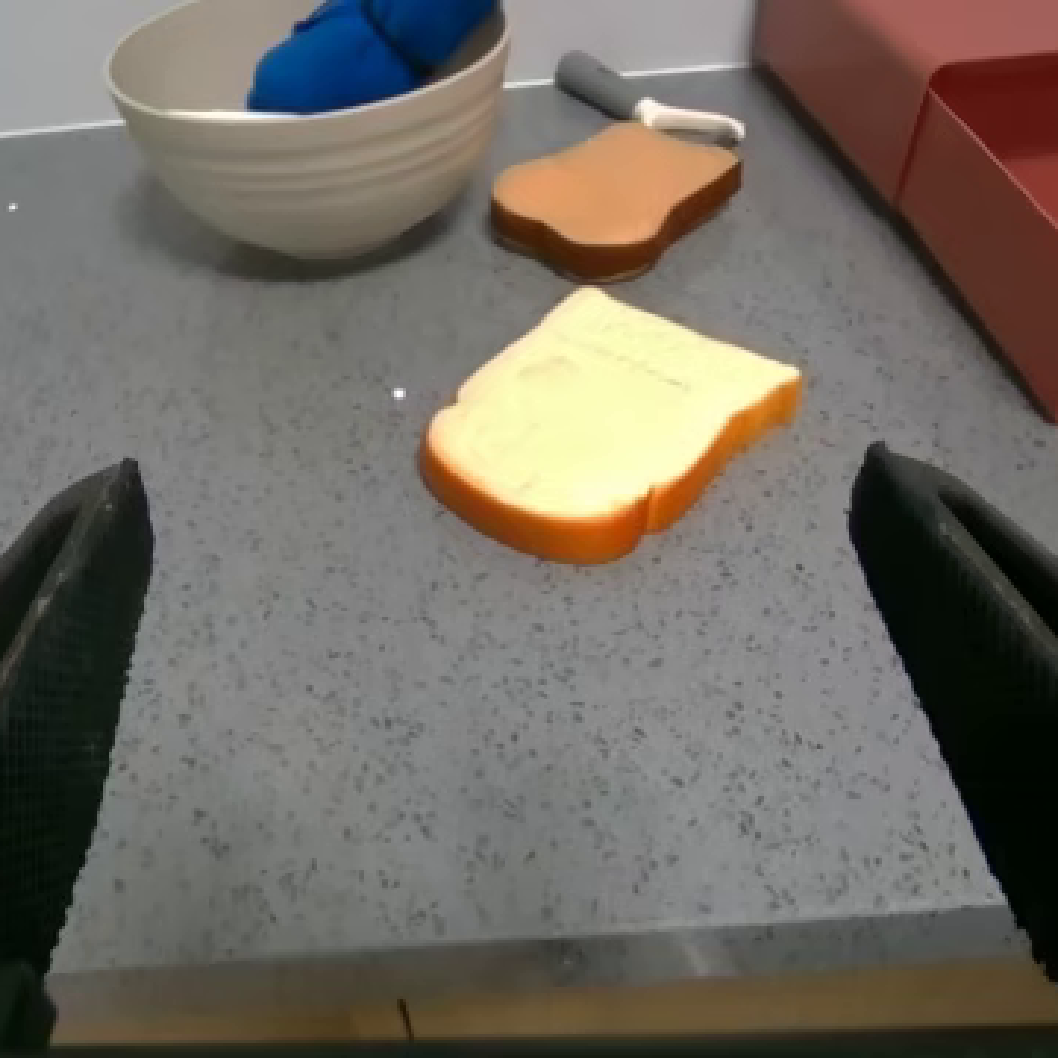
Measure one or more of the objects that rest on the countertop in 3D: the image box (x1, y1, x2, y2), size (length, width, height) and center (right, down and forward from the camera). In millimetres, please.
1. white bread slice: [420, 288, 802, 564]; [130, 101, 22]; [25, -37, 378] mm

